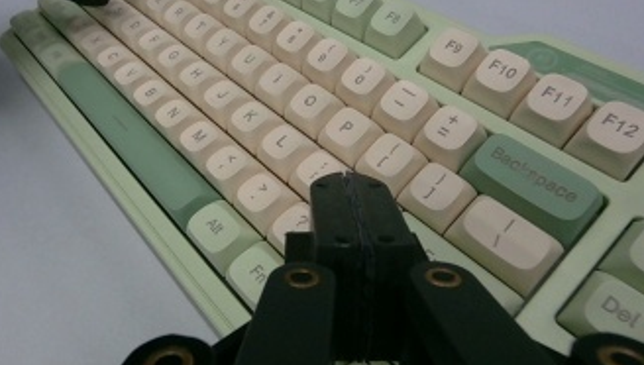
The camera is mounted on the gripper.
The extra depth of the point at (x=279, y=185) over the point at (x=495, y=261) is 1.0 inches.
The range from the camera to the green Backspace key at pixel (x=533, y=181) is 4.9 inches.
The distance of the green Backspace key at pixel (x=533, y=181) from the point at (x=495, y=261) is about 1.0 inches.
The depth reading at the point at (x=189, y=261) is 5.5 inches.
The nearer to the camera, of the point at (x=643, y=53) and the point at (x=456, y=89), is the point at (x=456, y=89).
